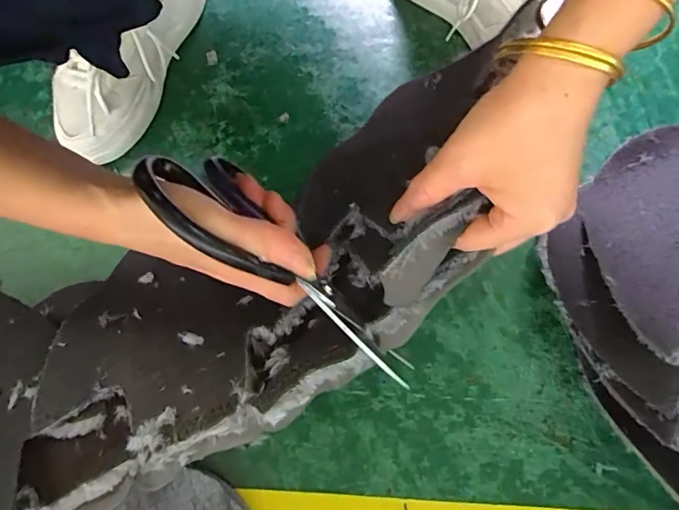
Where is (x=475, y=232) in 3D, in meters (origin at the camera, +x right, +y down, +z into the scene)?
(0.073, -0.012, 0.241)

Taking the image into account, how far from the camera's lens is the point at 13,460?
1.049ft

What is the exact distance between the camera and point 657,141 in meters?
0.385

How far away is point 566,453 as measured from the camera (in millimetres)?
368

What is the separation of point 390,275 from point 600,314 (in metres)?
0.192

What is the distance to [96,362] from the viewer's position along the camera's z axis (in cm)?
34.2

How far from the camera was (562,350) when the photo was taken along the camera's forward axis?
1.274 feet

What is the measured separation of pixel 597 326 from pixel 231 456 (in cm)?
31.0

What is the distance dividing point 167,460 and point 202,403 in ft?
0.131

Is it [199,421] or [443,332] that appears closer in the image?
[199,421]

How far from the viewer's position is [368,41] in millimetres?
487

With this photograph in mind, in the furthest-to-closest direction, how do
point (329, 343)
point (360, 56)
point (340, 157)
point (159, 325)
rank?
point (360, 56) > point (340, 157) > point (159, 325) > point (329, 343)

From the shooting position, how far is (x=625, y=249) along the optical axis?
1.114ft

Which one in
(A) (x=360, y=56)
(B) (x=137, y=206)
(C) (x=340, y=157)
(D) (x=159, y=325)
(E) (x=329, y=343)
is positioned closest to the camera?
(B) (x=137, y=206)

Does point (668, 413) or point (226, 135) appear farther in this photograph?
point (226, 135)

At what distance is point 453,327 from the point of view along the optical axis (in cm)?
39.8

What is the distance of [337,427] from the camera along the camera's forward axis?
38.0cm

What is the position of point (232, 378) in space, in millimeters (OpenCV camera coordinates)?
(-72, 83, 304)

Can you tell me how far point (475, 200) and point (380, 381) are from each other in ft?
0.684

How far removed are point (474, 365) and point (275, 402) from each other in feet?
0.630

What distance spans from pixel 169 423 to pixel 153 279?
5.17 inches

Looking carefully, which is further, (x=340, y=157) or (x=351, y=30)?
(x=351, y=30)

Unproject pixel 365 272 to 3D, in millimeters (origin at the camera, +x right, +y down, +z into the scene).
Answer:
(18, 12, 314)
